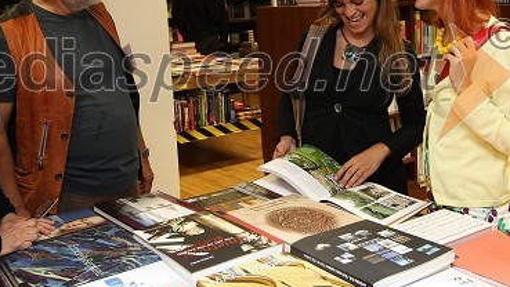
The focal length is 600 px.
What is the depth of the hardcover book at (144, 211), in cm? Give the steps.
Opposite edges: (94, 208), (195, 212)
Real size ≈ 23.7 cm
Apparent size = √((195 - 94)² + (212 - 208)²) = 101 px
Depth = focal length · real size / apparent size = 600 · 23.7 / 101 = 140.8 cm
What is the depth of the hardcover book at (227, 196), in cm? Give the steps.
Opposite edges: (184, 202), (280, 195)
Real size ≈ 24.1 cm
Apparent size = √((280 - 184)² + (202 - 195)²) = 96 px
Depth = focal length · real size / apparent size = 600 · 24.1 / 96 = 150.6 cm
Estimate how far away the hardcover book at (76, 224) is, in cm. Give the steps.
Opposite edges: (38, 239), (106, 220)
Real size ≈ 16.2 cm
Apparent size = √((106 - 38)² + (239 - 220)²) = 71 px
Depth = focal length · real size / apparent size = 600 · 16.2 / 71 = 136.9 cm
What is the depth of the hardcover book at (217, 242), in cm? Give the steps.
Opposite edges: (135, 233), (281, 251)
Real size ≈ 28.9 cm
Apparent size = √((281 - 135)² + (251 - 233)²) = 147 px
Depth = focal length · real size / apparent size = 600 · 28.9 / 147 = 118.0 cm
